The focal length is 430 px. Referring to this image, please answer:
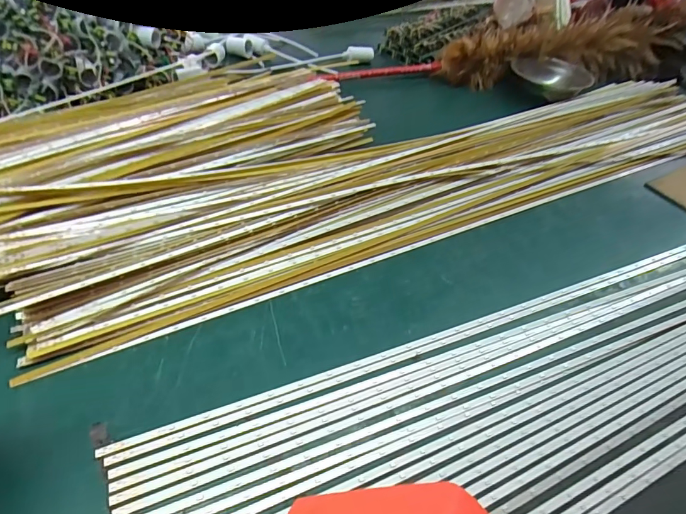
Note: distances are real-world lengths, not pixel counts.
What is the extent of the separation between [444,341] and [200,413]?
0.212 meters

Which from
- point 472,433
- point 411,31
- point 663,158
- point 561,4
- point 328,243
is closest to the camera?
point 472,433

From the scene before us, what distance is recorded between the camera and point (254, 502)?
0.282 metres

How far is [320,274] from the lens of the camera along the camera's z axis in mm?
429

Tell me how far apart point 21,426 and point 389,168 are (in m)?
0.427

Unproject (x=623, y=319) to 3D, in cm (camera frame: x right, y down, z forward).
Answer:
(26.4, 5.9, 41.4)

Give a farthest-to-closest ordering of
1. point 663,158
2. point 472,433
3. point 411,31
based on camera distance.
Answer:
point 411,31
point 663,158
point 472,433

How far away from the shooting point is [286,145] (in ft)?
1.728

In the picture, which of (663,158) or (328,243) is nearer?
(328,243)

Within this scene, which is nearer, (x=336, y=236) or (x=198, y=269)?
(x=198, y=269)

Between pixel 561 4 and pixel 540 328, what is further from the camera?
pixel 561 4

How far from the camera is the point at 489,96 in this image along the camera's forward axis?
76.1 centimetres

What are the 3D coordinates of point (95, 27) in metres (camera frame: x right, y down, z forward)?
(-0.347, -0.320, 0.593)

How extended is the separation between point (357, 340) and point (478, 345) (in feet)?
0.354

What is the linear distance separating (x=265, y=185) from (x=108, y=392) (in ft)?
0.846

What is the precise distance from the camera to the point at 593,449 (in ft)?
1.085

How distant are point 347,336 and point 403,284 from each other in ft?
0.282

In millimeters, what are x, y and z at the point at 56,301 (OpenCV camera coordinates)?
(-251, 39, 366)

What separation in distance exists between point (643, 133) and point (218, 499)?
0.732 metres

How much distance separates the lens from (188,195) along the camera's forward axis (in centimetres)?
46.0

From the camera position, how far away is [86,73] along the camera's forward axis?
1.960ft

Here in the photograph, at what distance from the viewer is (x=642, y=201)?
0.553 metres

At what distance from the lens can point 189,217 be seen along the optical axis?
42.6 centimetres
